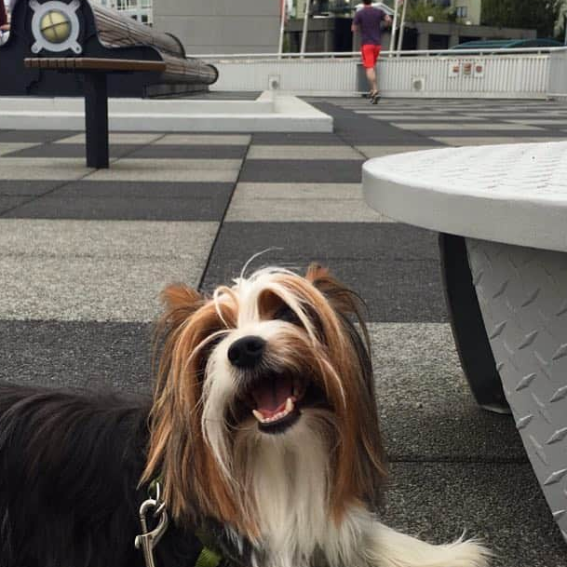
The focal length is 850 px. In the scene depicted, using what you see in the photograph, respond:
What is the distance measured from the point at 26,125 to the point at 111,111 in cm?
141

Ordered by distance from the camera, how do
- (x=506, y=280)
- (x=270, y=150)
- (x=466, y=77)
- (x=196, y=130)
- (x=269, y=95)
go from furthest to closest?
(x=466, y=77) → (x=269, y=95) → (x=196, y=130) → (x=270, y=150) → (x=506, y=280)

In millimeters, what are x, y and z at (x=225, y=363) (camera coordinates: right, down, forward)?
(-104, 144, 1536)

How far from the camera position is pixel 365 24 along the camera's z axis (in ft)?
75.4

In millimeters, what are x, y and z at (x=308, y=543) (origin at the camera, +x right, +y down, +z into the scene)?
(55, 569, 1876)

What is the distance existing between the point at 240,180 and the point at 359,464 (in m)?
6.89

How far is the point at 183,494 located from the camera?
1.74 metres

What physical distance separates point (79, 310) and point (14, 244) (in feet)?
5.48

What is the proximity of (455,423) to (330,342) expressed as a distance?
1.45 metres

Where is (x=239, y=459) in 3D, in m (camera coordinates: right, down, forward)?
(-0.09, 0.35, 1.70)

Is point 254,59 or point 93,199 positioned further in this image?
point 254,59

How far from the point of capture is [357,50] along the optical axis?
113 feet

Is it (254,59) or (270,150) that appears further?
(254,59)

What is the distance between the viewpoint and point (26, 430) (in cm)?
205

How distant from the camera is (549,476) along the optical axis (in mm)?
2121

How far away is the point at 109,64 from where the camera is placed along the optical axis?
8.17 m

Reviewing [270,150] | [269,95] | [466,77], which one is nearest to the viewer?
[270,150]

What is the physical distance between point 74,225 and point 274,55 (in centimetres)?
2815

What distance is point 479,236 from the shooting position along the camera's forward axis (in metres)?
1.89

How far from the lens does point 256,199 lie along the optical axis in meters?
7.33

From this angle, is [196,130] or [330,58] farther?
[330,58]

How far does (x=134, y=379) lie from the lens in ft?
10.5

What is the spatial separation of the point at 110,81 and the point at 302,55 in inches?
683
